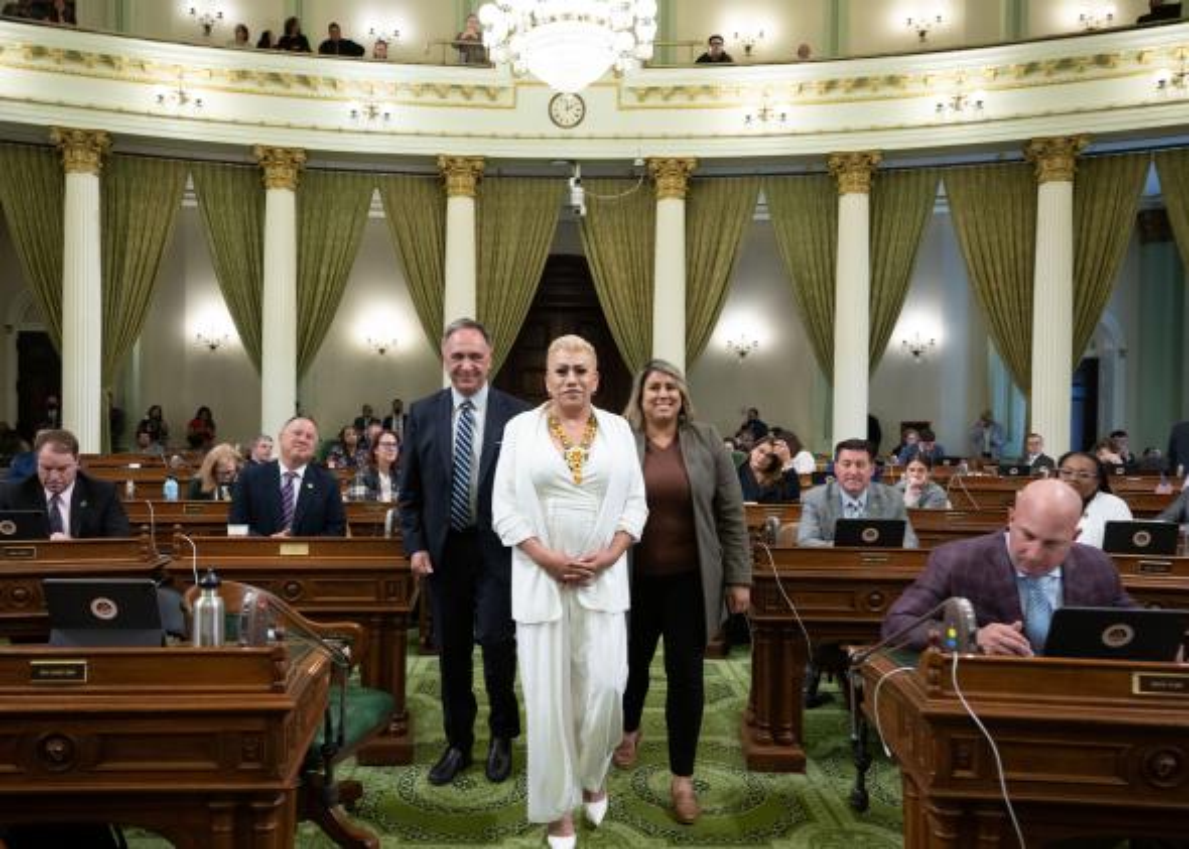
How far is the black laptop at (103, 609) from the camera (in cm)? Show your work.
Edge pixels: (47, 612), (160, 612)
Physical span ≈ 28.0 cm
Apparent span = 160 - 47 = 113 px
Focal length ≈ 930 px
Depth = focal length * physical span / apparent span = 930 * 28.0 / 113 = 230.4 cm
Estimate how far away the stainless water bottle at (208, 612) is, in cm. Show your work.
Edge pixels: (208, 570), (208, 646)
Physical span ≈ 18.9 cm
Apparent span = 646 - 570 = 76 px
Depth = focal length * physical span / apparent span = 930 * 18.9 / 76 = 231.3 cm
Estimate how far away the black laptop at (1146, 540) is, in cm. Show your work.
Edge pixels: (1103, 536), (1179, 539)
Physical span ≈ 33.5 cm
Apparent span = sqrt((1179 - 1103)^2 + (539 - 536)^2) = 76 px
Depth = focal length * physical span / apparent span = 930 * 33.5 / 76 = 409.9 cm
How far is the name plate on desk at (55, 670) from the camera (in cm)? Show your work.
Edge pixels: (30, 670), (88, 670)
Physical span ≈ 12.7 cm
Apparent span = 88 - 30 = 58 px
Depth = focal length * physical span / apparent span = 930 * 12.7 / 58 = 203.6 cm
